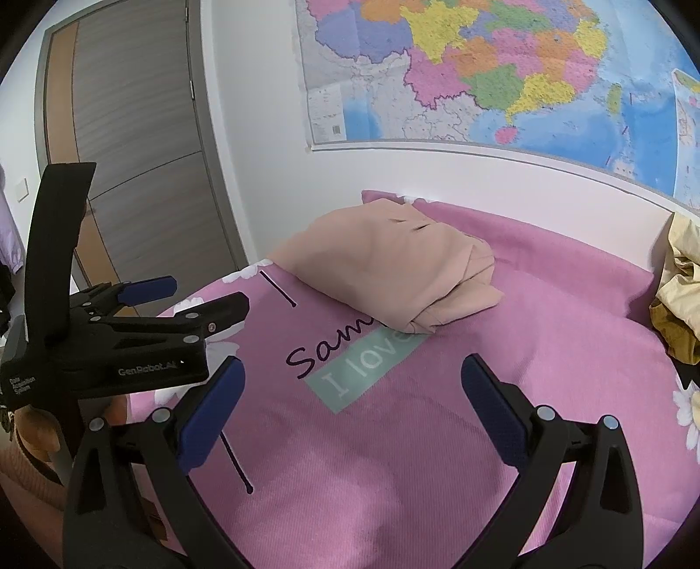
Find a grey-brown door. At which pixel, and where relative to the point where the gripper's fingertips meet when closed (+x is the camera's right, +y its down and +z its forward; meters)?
[140,153], offset (-0.937, -0.611, 0.680)

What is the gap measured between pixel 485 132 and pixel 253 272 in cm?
41.1

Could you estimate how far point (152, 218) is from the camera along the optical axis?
958mm

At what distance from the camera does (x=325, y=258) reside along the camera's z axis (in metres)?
0.331

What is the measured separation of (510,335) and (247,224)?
1.355m

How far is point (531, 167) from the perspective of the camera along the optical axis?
0.955 feet

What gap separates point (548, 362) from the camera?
0.185m

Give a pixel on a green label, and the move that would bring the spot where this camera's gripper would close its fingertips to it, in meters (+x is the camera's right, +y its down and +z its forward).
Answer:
(362,367), offset (0.009, 0.036, 0.096)

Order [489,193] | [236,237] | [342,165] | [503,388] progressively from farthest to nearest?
[236,237]
[342,165]
[489,193]
[503,388]

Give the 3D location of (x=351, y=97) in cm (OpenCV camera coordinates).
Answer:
(-0.1, -38.4, 46.2)

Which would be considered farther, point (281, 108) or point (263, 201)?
point (263, 201)

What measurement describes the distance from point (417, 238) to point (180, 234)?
1.206 m

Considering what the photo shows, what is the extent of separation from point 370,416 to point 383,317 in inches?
3.74

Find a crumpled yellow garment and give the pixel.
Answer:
[677,280]

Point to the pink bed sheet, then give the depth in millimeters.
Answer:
(437, 437), 158 millimeters

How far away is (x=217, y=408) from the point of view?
0.078 meters

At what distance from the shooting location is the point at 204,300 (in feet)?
1.121

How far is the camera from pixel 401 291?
247mm

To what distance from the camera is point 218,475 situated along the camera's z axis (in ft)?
0.467

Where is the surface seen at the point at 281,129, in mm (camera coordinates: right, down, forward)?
(-214, -464, 701)

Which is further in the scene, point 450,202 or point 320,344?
point 450,202

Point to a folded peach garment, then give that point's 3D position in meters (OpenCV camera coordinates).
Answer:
[385,258], at (0.039, -0.028, 0.306)
